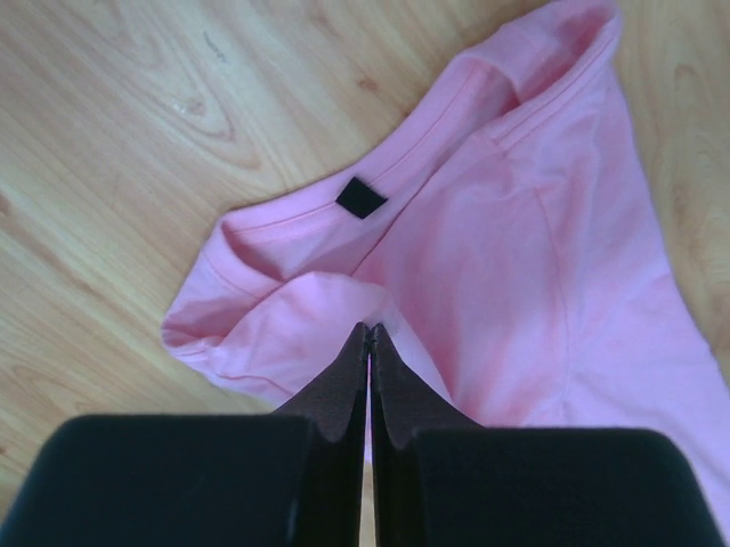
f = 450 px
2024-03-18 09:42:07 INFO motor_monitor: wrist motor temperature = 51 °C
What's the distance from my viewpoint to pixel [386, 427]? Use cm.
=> 7.3 centimeters
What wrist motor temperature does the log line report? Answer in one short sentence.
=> The log reports a wrist motor temperature of 51 °C.
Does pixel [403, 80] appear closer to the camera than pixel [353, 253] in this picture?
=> yes
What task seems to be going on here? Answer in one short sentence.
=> The gripper seems to be handling a garment, perhaps to fold or straighten it.
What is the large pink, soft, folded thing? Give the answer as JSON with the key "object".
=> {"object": "a piece of clothing"}
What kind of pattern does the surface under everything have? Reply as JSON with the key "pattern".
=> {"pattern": "wood grain"}
